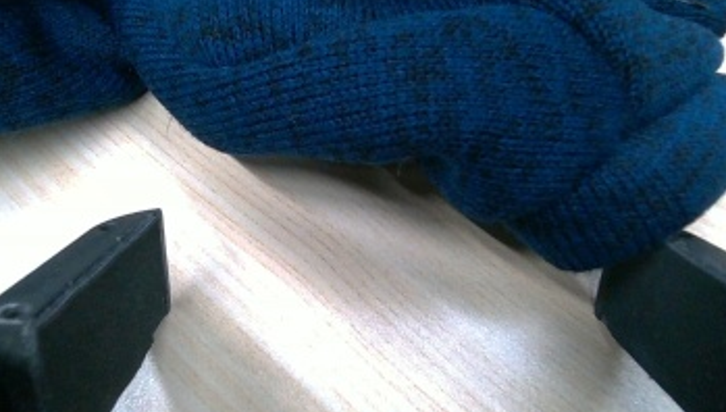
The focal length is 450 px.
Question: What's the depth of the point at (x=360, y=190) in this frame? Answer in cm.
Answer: The depth is 11.4 centimeters.

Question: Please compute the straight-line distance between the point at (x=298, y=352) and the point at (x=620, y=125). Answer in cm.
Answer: approx 7.3 centimeters

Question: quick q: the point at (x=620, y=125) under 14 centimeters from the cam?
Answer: yes

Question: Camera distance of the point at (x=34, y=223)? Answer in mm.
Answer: Maybe 106 millimeters.

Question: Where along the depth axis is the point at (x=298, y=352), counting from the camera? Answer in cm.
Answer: I'd estimate 9.7 centimeters.

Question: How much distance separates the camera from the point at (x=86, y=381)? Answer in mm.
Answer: Maybe 60 millimeters.

